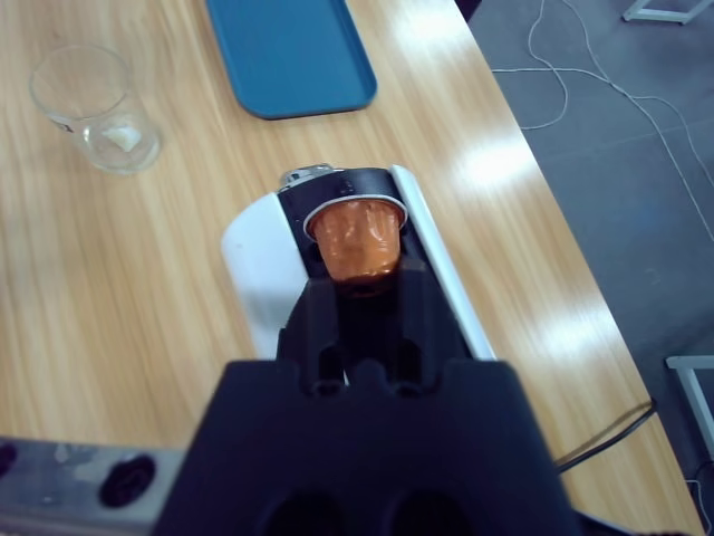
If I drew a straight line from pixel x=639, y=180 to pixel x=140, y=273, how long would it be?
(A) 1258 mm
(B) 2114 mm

(B)

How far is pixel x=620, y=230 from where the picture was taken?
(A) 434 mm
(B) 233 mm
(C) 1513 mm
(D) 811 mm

(C)

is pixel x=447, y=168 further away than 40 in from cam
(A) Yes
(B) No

(B)

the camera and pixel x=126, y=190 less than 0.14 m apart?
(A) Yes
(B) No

(B)

